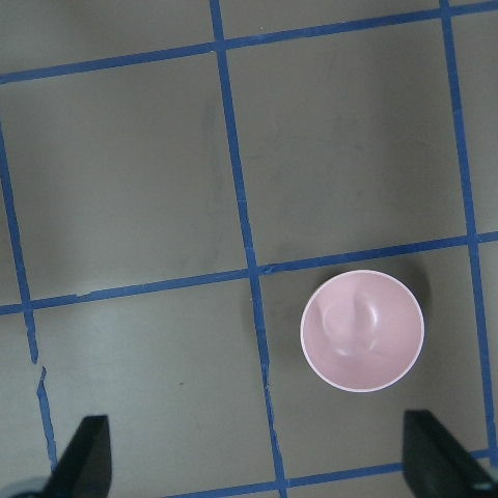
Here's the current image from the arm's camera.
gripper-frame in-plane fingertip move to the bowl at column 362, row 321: 13.9 cm right and 5.4 cm down
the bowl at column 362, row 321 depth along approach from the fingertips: 35.1 cm
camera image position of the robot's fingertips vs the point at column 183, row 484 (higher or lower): higher
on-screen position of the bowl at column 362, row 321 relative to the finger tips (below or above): above
